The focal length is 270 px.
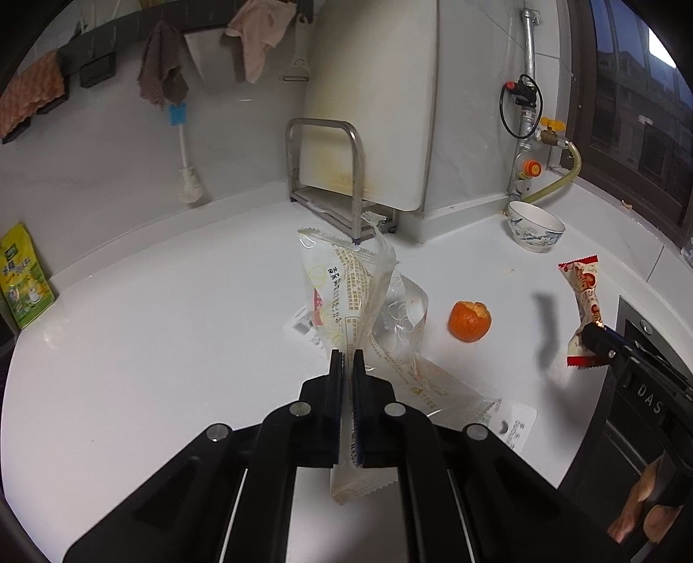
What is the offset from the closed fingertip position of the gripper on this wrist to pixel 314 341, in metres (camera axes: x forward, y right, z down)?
(0.106, -0.029, 0.012)

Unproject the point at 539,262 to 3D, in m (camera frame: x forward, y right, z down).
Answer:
(0.361, 0.324, -0.047)

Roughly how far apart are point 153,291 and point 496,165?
62.3cm

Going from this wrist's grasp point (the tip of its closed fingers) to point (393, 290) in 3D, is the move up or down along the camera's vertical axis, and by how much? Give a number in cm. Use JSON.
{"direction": "up", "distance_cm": 3.5}

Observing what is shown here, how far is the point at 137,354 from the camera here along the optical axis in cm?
21.5

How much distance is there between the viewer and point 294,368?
0.221m

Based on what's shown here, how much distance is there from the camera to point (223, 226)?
1.402 ft

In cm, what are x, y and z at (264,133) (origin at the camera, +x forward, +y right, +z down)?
(40.3, -14.8, -28.4)

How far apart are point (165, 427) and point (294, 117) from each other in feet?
1.654

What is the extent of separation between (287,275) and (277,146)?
0.926 ft

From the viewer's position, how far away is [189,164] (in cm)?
35.9

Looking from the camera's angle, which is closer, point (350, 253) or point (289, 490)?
point (289, 490)

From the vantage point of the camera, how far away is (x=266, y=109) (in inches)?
14.70

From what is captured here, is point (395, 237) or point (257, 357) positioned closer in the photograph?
point (257, 357)

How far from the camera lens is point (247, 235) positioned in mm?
398

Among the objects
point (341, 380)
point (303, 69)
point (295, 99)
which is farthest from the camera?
point (295, 99)

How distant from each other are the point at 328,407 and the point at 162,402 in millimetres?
197

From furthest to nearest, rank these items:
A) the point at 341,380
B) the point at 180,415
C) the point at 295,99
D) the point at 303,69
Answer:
1. the point at 295,99
2. the point at 303,69
3. the point at 180,415
4. the point at 341,380

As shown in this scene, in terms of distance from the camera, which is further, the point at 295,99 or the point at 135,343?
the point at 295,99

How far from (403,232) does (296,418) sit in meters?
0.366

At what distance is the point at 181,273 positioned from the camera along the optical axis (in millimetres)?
323

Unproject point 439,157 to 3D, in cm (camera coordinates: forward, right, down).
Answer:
(32.4, 13.1, -18.7)

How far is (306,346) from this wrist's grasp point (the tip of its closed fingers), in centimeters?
11.6

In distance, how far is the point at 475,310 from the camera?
233 mm

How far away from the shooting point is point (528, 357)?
22.3cm

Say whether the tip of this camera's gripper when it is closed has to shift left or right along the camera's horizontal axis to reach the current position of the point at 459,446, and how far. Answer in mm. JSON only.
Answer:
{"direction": "right", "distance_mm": 33}

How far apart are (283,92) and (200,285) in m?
0.355
